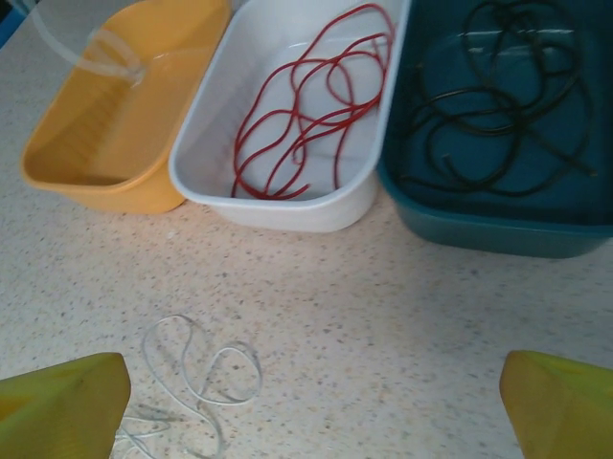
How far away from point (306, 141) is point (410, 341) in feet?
0.613

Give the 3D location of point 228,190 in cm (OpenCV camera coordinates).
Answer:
(-7.1, -3.8, 33.6)

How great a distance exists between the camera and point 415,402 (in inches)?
9.12

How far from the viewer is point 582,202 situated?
10.07 inches

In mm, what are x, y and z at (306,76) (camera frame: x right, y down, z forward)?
(-1, -155, 368)

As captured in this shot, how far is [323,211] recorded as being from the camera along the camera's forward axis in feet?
0.796

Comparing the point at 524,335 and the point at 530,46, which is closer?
the point at 524,335

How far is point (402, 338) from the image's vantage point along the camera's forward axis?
0.821ft

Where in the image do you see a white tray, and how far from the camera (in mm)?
[288,205], 238 mm

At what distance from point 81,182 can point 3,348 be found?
16.8 centimetres

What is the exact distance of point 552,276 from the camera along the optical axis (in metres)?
0.244

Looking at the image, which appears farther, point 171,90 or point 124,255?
point 171,90

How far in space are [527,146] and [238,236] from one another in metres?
0.240

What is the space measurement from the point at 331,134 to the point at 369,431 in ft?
0.776

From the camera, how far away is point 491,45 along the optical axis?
0.334 metres

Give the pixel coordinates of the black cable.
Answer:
[479, 93]

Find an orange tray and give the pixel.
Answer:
[106,183]

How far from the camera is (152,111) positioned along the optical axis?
417mm

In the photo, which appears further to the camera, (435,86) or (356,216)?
(435,86)

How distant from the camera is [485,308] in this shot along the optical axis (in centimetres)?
24.6

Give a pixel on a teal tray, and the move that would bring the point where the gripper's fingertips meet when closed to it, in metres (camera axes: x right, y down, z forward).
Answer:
(498,234), offset (0.108, -0.034, 0.122)
